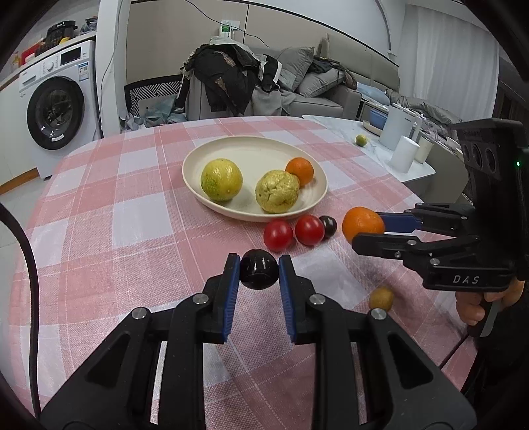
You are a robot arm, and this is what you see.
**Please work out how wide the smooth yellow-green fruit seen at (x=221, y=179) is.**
Approximately 46 mm.

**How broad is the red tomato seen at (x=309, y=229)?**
Just about 31 mm.

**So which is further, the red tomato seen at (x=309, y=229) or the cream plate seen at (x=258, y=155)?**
The cream plate is deeper.

